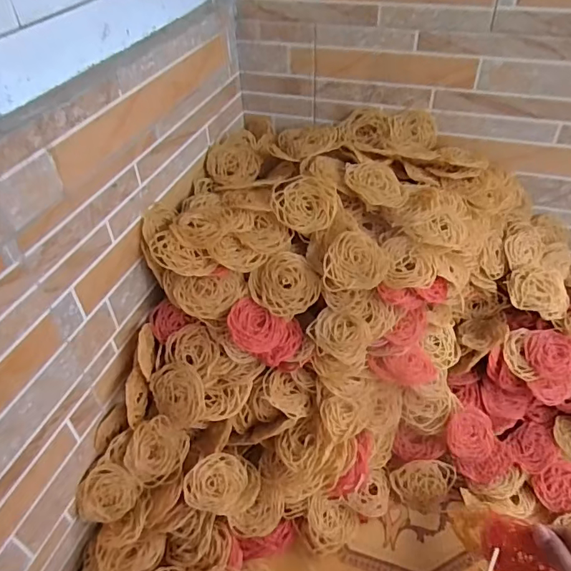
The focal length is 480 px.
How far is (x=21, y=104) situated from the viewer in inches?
13.40

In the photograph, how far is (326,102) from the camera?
2.032 ft

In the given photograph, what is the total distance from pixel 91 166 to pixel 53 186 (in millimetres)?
45

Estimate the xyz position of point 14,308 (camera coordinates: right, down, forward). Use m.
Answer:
(-0.195, 0.017, 0.346)

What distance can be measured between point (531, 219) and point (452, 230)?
18.2 centimetres

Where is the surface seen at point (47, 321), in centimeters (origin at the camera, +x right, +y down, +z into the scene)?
(-18.9, 2.8, 38.0)

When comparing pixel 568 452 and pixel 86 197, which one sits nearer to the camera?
pixel 86 197

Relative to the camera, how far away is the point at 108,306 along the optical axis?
1.483ft

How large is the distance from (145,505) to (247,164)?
38.5 centimetres

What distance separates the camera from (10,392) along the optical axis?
357 mm

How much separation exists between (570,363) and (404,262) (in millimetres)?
243

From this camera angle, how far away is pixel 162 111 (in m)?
0.471

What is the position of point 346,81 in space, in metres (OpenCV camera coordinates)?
(0.076, -0.253, 0.593)

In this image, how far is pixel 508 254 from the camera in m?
0.579

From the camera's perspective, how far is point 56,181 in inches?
14.19

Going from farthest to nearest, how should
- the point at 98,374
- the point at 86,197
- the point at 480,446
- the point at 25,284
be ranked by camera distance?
the point at 480,446
the point at 98,374
the point at 86,197
the point at 25,284

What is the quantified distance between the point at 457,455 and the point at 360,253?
0.857 feet

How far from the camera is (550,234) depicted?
2.031ft

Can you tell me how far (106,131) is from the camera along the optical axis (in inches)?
15.86

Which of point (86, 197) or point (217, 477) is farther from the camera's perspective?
point (217, 477)

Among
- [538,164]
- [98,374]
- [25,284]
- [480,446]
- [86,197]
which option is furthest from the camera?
[538,164]

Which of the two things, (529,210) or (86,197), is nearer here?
(86,197)

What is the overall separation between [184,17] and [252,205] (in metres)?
0.214
